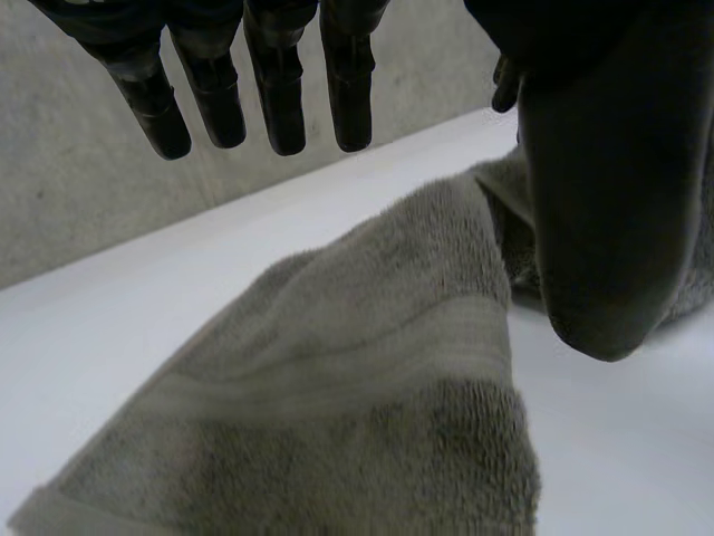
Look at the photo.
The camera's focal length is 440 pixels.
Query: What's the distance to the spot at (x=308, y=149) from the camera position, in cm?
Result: 77.1 cm
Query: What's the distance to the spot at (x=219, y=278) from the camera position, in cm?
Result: 45.9 cm
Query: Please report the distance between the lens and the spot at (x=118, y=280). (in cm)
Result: 51.4 cm
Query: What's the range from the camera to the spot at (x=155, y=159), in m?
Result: 0.644 m
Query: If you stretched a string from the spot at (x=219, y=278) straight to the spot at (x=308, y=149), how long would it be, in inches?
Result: 15.3 in
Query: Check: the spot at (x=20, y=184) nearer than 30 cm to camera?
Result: no
